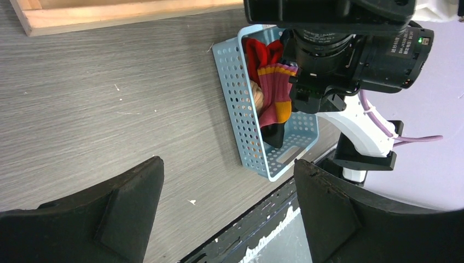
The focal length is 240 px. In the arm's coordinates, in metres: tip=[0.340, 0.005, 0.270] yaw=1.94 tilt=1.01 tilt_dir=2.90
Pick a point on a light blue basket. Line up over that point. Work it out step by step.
Light blue basket: pixel (276, 161)
Where the gripper would land: (110, 132)
Error right in the picture ~ 0.327 m
Error up in the picture ~ -0.085 m
Picture right, in the arm's axes = (cos(yaw), sin(yaw)) = (cos(1.94), sin(1.94)) = (-0.361, 0.933)
Picture up, in the arm's axes = (-sin(yaw), cos(yaw)) = (-0.933, -0.361)
Move = error right * picture right + error up * picture up = 0.327 * (-0.361, 0.933) + (-0.085) * (-0.933, -0.361) = (-0.039, 0.336) m
Goal = tip + move = (0.340, 0.005) + (-0.039, 0.336) = (0.301, 0.341) m
Distance to move = sqrt((-0.039)**2 + 0.336**2) = 0.338 m
Already lined up (within 0.02 m)? 0.338 >= 0.02, so no
